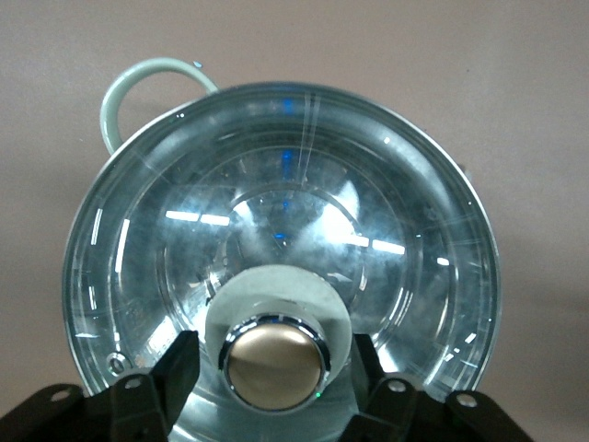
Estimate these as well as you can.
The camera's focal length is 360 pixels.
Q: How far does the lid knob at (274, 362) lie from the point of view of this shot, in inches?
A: about 5.5 inches
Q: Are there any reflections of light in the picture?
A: Yes, bright white reflections of overhead lights show on the shiny, curved surface.
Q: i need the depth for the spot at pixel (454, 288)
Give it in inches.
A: about 8.6 inches
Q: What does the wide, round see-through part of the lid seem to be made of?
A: It seems to be made of clear glass.
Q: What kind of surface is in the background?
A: A plain, brownish-beige surface
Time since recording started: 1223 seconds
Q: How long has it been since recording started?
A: 1223 seconds
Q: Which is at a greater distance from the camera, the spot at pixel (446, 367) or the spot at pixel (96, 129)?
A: the spot at pixel (96, 129)
